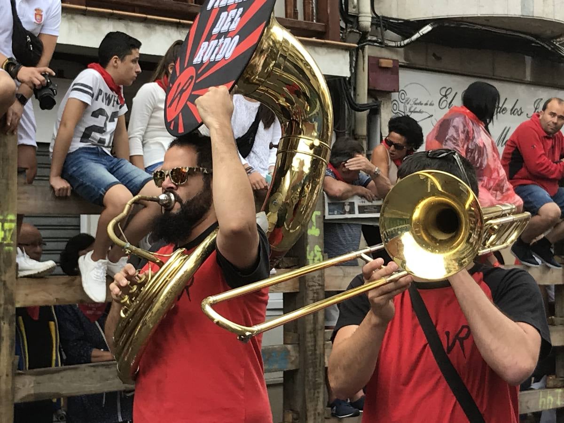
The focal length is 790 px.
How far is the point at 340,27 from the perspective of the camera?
9.05 metres

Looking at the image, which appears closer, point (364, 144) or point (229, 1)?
point (229, 1)

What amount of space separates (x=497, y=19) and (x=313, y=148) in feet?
25.6

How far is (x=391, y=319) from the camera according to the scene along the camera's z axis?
2.39 m

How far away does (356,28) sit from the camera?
909cm

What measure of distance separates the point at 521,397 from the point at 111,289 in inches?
156

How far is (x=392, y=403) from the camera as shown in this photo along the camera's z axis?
2482mm

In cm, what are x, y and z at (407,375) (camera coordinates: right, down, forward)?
(39, 51, 247)

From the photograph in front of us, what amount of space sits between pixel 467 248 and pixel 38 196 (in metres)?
2.43

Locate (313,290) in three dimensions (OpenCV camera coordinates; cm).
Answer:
(19, 48, 480)

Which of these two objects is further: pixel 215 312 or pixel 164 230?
pixel 164 230

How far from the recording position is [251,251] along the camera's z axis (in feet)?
8.38

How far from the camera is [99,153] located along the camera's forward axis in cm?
441

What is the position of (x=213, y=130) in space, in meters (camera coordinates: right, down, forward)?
(-0.22, -0.26, 2.54)

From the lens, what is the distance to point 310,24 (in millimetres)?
8531

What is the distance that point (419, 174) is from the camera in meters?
2.38

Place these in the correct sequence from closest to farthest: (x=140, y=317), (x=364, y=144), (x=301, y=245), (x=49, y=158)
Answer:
(x=140, y=317) → (x=301, y=245) → (x=49, y=158) → (x=364, y=144)

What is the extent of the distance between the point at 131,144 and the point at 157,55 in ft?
9.23

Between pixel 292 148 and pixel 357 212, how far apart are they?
2.45 m

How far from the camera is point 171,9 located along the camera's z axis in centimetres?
764

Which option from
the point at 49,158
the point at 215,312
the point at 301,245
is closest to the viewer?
the point at 215,312

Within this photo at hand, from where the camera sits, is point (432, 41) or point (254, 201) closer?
point (254, 201)

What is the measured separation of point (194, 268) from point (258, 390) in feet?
1.60
